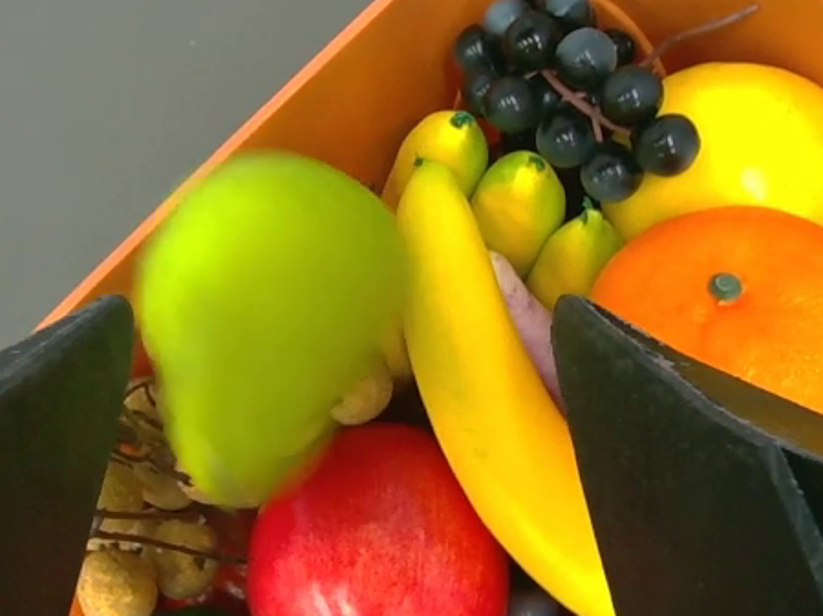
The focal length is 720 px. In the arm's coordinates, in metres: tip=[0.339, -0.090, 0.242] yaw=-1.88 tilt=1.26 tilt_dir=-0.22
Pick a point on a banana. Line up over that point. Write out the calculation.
Banana: pixel (480, 390)
Spot straight below the gripper: (408, 367)
Offset right in the picture ≈ 0.022 m
Offset up in the picture ≈ -0.009 m
Picture right, in the arm's axes = (cos(yaw), sin(yaw)) = (cos(-1.88), sin(-1.88)) = (-0.304, -0.953)
Picture up, in the arm's axes = (-sin(yaw), cos(yaw)) = (0.953, -0.304)
Move = offset right × picture right + offset up × picture up = 0.022 × (-0.304, -0.953) + (-0.009) × (0.953, -0.304) = (-0.015, -0.018) m
New position = tip + move = (0.339, -0.090) + (-0.015, -0.018) = (0.324, -0.108) m
Length of the move = √((-0.015)² + (-0.018)²) = 0.023 m
Already lined up (within 0.02 m)? 0.023 ≥ 0.02, so no
